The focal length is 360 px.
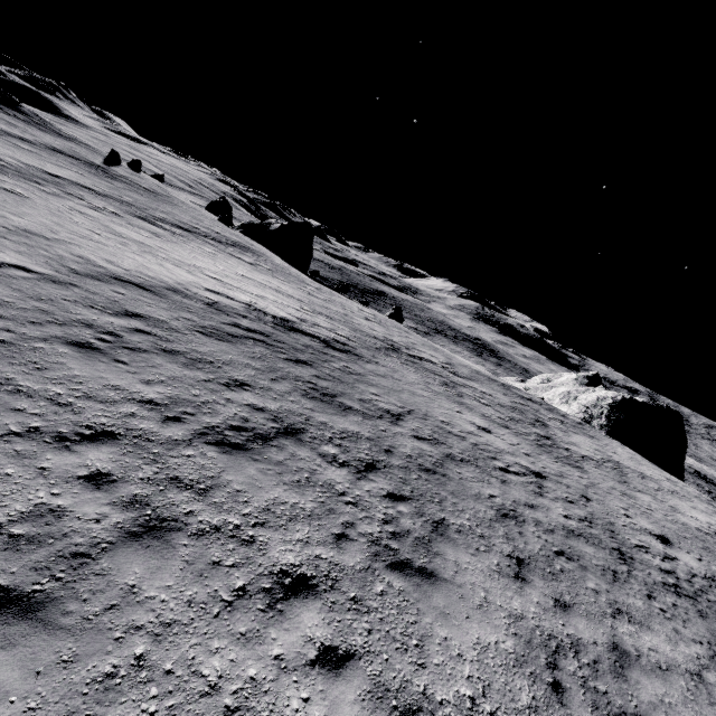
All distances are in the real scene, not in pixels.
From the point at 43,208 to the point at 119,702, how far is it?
795 inches

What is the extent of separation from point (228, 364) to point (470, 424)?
11190mm

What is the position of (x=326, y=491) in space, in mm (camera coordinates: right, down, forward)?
(-668, 2801, 7500)

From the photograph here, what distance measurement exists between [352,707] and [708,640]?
425 inches

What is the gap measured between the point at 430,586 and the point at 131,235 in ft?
70.0

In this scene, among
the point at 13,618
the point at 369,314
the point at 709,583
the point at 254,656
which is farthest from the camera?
the point at 369,314

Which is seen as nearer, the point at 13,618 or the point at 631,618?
the point at 13,618

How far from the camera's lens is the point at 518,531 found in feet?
31.8

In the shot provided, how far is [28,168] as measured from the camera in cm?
2233

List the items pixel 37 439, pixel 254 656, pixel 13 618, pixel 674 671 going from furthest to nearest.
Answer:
pixel 674 671
pixel 37 439
pixel 254 656
pixel 13 618

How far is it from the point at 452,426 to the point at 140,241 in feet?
60.4

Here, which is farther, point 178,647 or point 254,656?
point 254,656

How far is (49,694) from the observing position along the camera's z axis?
320 centimetres

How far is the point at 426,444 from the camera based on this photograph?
12180mm

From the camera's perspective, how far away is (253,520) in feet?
19.6

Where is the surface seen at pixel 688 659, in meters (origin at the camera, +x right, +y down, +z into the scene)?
(7.45, 6.79, 8.06)

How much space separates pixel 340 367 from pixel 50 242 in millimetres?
11604

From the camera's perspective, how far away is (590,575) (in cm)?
938

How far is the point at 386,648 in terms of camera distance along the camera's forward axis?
5.04 metres

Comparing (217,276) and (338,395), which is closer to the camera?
(338,395)

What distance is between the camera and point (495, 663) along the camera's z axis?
5621 mm

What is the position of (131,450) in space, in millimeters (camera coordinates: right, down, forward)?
(-3866, 1575, 6109)

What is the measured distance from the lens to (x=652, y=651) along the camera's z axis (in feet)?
25.3
